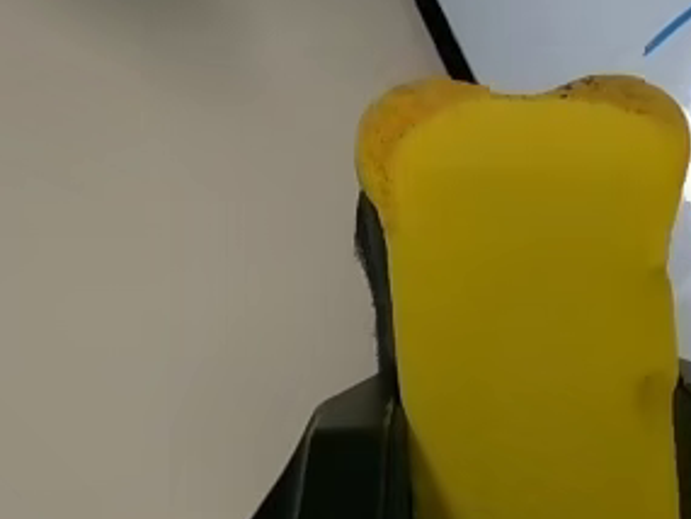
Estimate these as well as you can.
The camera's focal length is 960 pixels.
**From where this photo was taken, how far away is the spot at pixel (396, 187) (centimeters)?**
9.4 centimeters

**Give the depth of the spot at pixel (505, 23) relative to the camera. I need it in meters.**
0.206 meters

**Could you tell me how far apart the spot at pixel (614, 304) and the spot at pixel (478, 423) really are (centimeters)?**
1.8 centimeters

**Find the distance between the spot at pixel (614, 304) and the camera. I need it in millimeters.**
92 millimeters

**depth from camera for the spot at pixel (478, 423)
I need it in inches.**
3.5 inches

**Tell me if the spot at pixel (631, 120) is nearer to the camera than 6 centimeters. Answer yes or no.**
no

